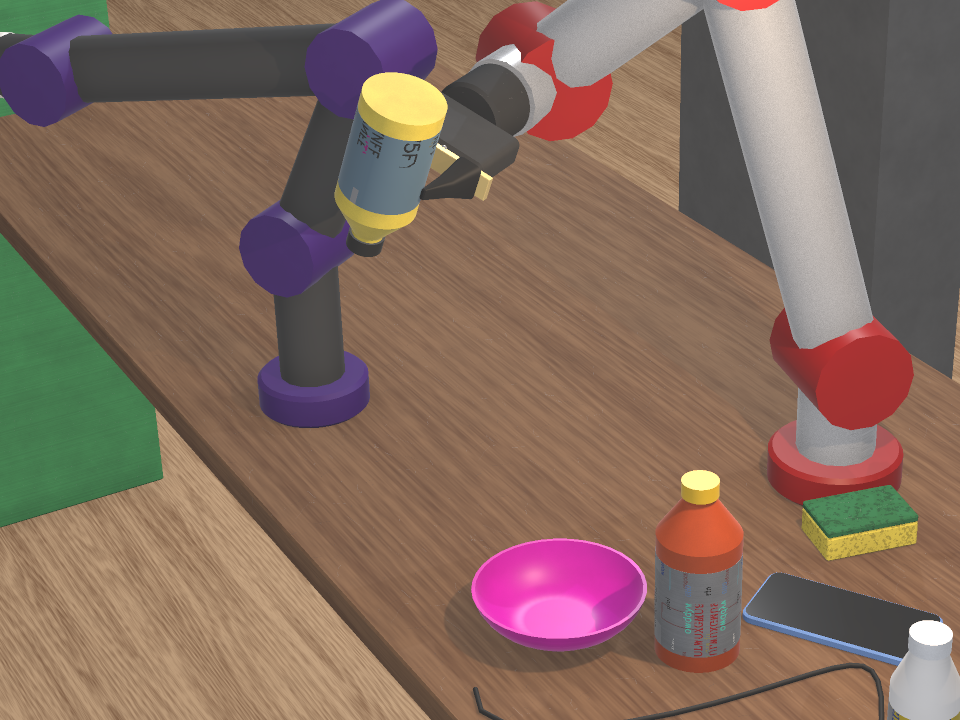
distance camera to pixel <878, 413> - 1.86m
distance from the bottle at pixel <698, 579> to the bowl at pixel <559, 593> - 0.18m
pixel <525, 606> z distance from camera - 1.78m
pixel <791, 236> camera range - 1.78m
